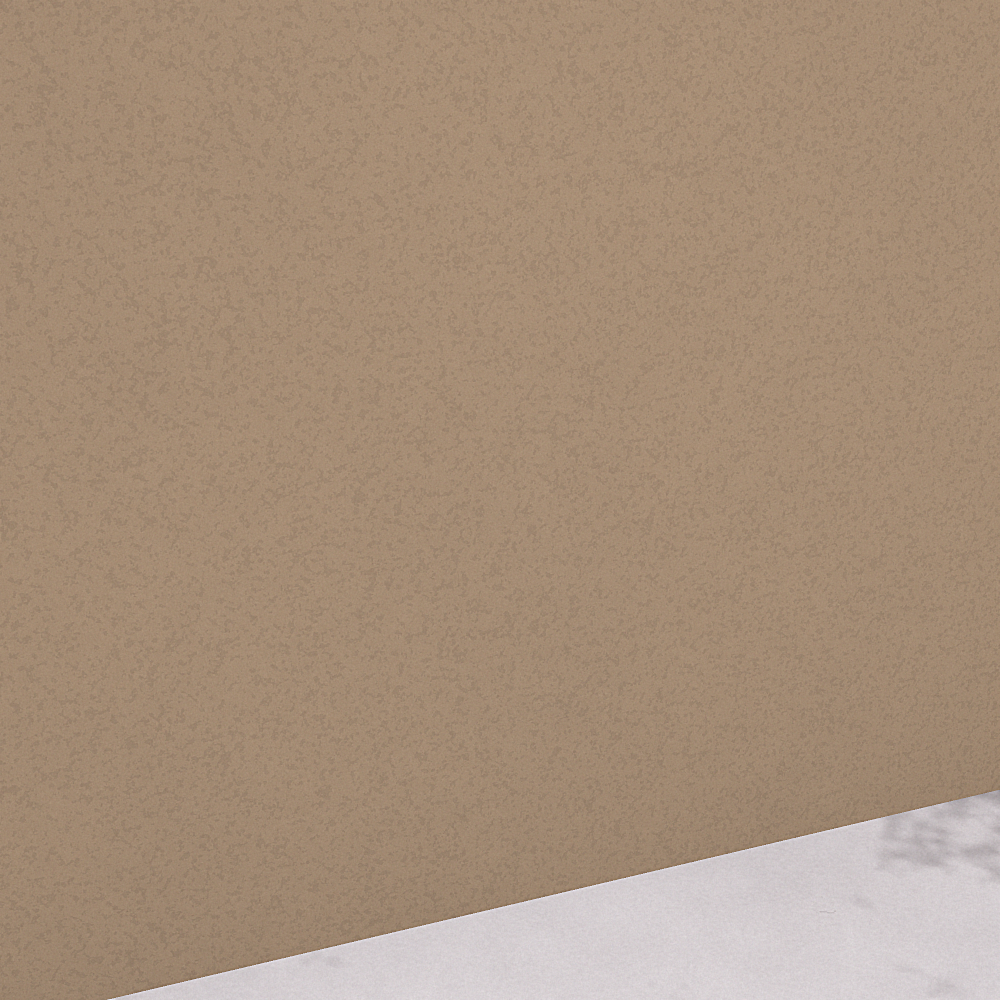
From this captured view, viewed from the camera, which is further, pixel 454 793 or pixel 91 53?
pixel 454 793

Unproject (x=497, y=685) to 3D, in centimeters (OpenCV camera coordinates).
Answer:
(0.0, 2.5, 21.8)

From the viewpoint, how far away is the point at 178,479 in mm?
191

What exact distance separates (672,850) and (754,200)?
96 millimetres

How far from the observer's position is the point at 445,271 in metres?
0.194

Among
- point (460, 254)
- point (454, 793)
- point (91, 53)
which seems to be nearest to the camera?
point (91, 53)

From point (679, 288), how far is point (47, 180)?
7.9 centimetres

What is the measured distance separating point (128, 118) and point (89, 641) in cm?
6.2

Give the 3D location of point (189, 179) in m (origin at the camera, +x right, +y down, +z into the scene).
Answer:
(-0.034, -0.035, 0.179)

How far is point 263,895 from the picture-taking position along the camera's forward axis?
0.710 feet

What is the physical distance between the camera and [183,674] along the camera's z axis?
0.200 m

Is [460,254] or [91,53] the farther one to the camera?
[460,254]

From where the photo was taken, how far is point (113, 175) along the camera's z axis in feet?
0.576

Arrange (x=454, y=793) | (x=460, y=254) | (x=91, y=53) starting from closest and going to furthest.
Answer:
(x=91, y=53)
(x=460, y=254)
(x=454, y=793)

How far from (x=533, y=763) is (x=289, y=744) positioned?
0.117 ft

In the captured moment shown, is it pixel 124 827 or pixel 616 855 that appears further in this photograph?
pixel 616 855

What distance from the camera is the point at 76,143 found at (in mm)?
173

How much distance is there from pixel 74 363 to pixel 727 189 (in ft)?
0.271

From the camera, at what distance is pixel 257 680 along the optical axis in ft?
0.670

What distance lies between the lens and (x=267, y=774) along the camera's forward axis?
210 mm

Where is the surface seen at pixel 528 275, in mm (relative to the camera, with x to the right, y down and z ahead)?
(3, -27, 198)

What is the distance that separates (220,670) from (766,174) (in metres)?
0.092

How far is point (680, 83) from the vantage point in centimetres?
19.7
